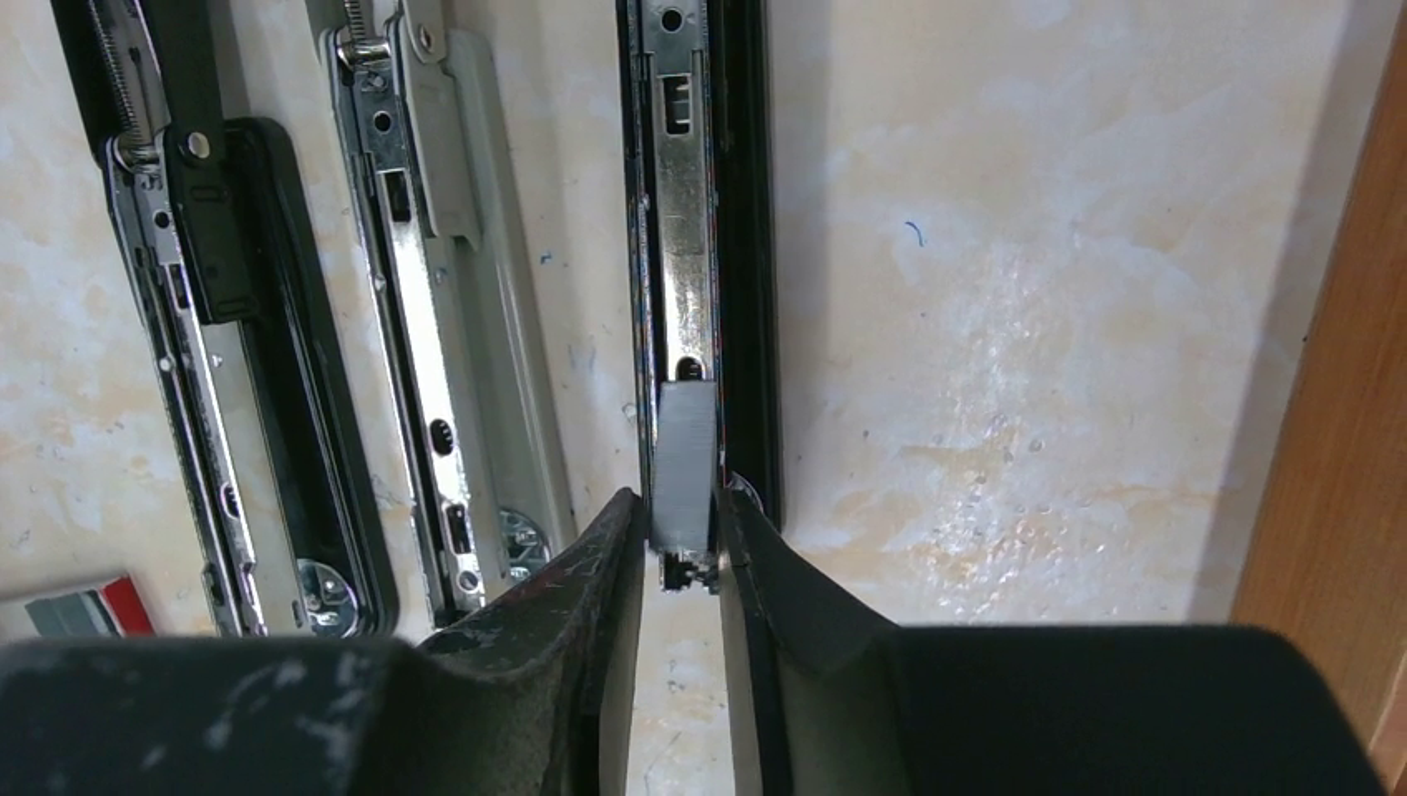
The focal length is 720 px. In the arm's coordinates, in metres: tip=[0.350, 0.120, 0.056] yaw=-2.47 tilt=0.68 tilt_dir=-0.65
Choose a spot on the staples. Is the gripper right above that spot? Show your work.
Staples: at (682, 456)
Going straight down, the gripper lands at: (692, 489)
Offset right in the picture ≈ -0.003 m
Offset up in the picture ≈ 0.007 m
Picture right, in the arm's axes = (cos(yaw), sin(yaw)) = (cos(-2.47), sin(-2.47)) = (-0.783, -0.622)
Picture up, in the arm's axes = (-sin(yaw), cos(yaw)) = (0.622, -0.783)
Move = offset right × picture right + offset up × picture up = -0.003 × (-0.783, -0.622) + 0.007 × (0.622, -0.783) = (0.007, -0.004) m
Target = tip + move = (0.350, 0.120) + (0.007, -0.004) = (0.357, 0.116) m
Distance to move = √(0.007² + (-0.004)²) = 0.008 m
Lined up (within 0.02 m)? 0.008 < 0.02, so yes
